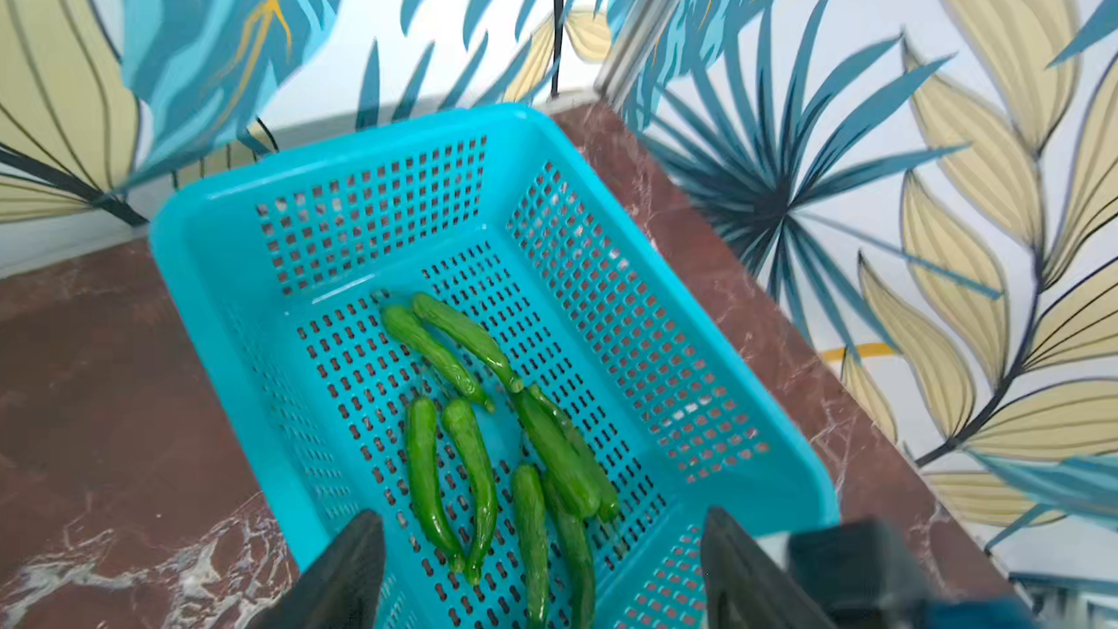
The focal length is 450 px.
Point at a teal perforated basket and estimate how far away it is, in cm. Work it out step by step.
Position in the image: (344, 150)
Opposite edges: (285, 537), (672, 272)
Apparent span = sqrt((672 - 285)**2 + (537 - 272)**2) = 469 px
Actual span ~ 26.1 cm
Depth = focal length * actual span / apparent span = 450 * 26.1 / 469 = 25.0 cm
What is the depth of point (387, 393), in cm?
31.7
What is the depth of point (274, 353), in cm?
29.4
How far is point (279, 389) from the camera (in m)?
0.24
